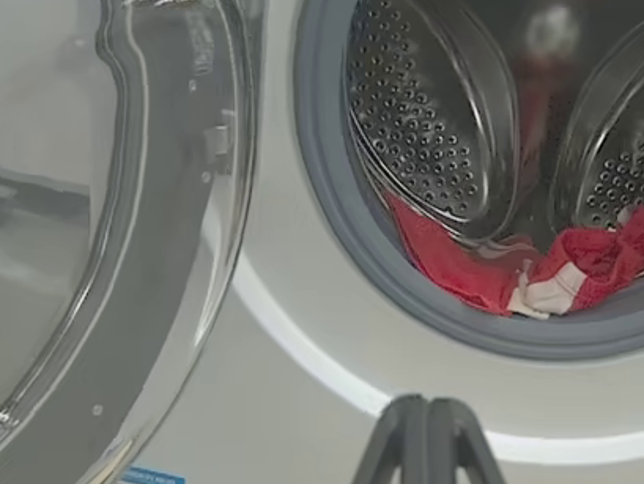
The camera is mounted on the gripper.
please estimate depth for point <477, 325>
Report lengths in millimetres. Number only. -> 483
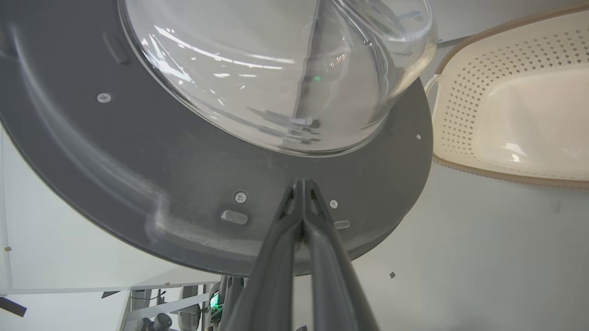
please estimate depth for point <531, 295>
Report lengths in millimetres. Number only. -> 323
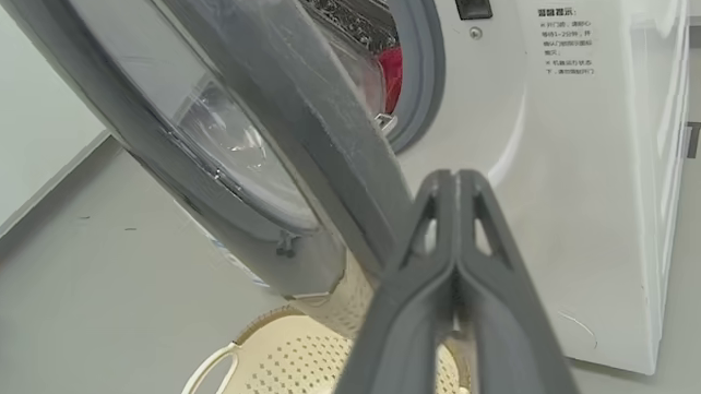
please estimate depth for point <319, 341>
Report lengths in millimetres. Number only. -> 614
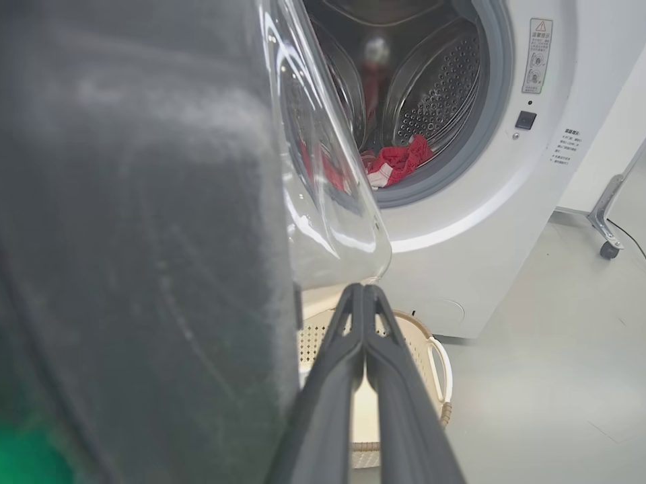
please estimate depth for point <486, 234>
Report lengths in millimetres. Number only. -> 459
